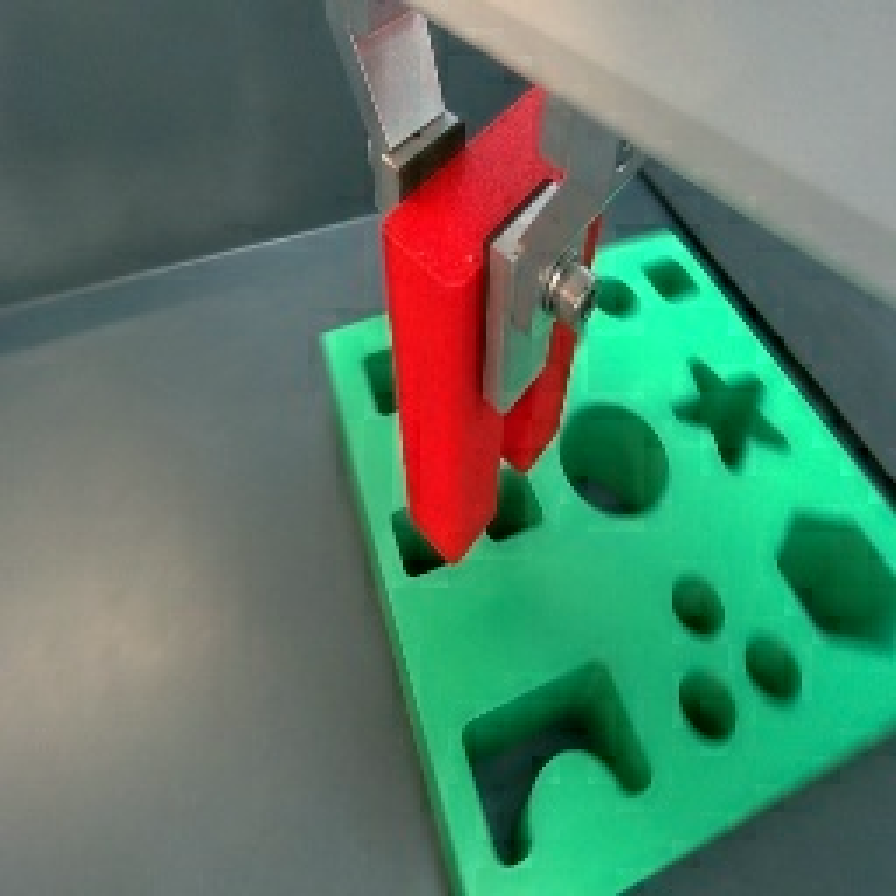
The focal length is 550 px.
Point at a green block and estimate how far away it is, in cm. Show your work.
Position in the image: (684, 617)
Endpoints: (391, 624), (883, 501)
Apparent size = √((883 − 391)² + (624 − 501)²) = 507 px
Real size ≈ 23.5 cm
Distance = focal length × real size ÷ apparent size = 550 × 23.5 ÷ 507 = 25.5 cm
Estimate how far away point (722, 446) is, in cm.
31.0
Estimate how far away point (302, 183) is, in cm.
41.0
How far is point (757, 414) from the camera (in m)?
0.283
